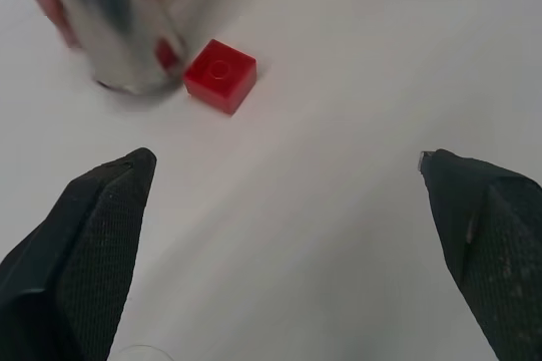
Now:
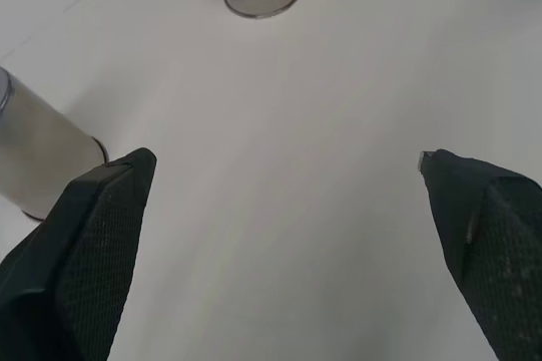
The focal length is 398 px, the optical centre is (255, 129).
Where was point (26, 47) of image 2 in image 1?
out of view
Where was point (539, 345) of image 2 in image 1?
on the gripper
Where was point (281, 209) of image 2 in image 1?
[346, 135]
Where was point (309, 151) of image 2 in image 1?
[378, 89]
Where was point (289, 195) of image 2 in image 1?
[355, 124]
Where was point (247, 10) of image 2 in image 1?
out of view
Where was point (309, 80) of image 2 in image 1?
[384, 26]
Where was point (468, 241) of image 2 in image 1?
on the gripper
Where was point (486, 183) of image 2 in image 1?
on the gripper
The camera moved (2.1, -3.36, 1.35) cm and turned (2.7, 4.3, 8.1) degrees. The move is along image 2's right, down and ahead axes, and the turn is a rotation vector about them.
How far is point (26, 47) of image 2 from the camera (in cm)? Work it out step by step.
Match in image 1: out of view, so can't triangulate
Depth: about 31.4 cm
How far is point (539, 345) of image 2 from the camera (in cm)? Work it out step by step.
Match in image 1: it moves with the camera, so can't triangulate
Depth: about 6.0 cm
